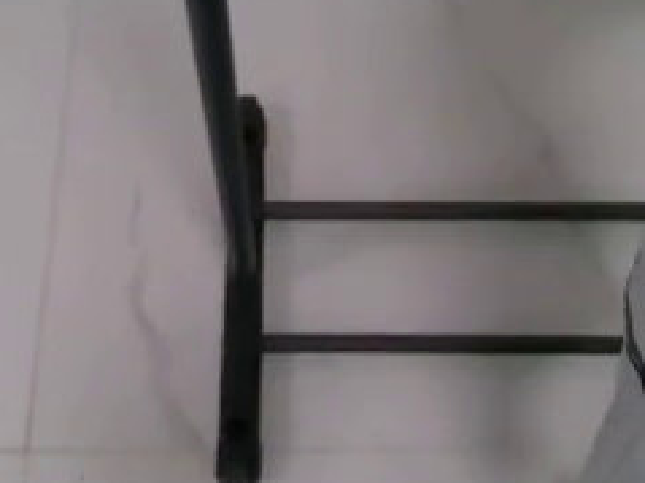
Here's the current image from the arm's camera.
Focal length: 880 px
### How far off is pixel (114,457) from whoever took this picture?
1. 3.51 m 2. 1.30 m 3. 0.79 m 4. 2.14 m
3

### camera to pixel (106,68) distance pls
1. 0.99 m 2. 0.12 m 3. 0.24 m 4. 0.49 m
1

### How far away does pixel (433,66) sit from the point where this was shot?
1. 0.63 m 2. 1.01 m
2

